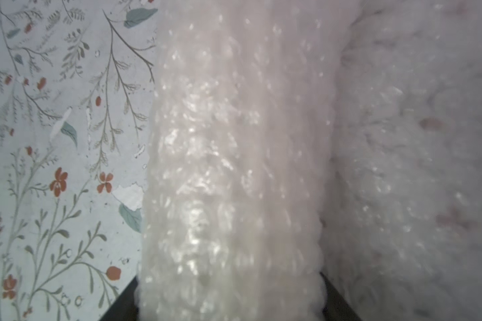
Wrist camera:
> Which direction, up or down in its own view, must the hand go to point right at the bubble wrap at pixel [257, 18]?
The gripper should go up.
